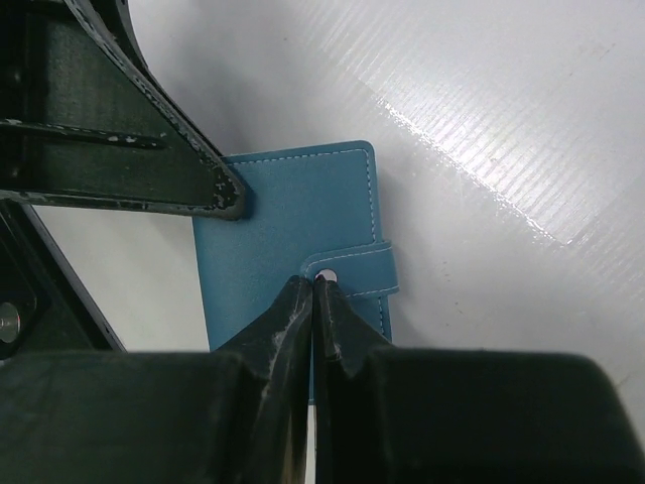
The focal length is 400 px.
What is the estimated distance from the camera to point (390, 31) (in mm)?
187

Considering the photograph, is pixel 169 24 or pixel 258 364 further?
pixel 169 24

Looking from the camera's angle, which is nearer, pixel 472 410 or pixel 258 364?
pixel 472 410

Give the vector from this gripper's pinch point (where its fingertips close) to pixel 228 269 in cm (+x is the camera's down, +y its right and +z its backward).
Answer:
(-0.7, -3.2, -0.1)

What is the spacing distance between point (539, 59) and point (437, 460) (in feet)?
0.59

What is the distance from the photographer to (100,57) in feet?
0.43

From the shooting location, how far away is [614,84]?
0.15 meters

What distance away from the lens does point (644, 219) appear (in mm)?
144

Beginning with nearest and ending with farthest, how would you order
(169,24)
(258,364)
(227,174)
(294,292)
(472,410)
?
(472,410) < (258,364) < (294,292) < (227,174) < (169,24)

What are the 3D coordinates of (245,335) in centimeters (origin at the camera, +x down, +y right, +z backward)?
(2.2, -1.7, -9.0)

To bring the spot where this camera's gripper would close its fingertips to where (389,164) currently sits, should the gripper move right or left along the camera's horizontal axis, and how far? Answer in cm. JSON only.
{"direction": "right", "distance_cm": 3.5}

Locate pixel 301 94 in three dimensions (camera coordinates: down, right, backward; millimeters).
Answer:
(-75, -9, -206)

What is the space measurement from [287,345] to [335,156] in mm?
89

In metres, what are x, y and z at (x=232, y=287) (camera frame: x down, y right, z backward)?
(0.019, -0.033, -0.150)

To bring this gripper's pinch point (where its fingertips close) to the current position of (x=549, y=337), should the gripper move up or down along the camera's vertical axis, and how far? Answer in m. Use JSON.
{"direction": "down", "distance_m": 0.020}

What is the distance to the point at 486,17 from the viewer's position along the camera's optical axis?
0.17 m

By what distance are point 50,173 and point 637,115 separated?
21.1 centimetres

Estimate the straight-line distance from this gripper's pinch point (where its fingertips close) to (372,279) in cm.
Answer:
2.3

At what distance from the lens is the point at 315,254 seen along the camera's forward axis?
14.9 cm

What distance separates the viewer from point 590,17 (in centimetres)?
15.3

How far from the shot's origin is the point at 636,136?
0.15m

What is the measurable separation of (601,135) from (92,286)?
0.981ft

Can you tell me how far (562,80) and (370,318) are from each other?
122 millimetres

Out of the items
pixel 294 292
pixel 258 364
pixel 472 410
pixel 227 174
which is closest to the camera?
pixel 472 410

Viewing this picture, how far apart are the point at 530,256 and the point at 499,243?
1.3cm

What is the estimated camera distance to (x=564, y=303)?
154 mm
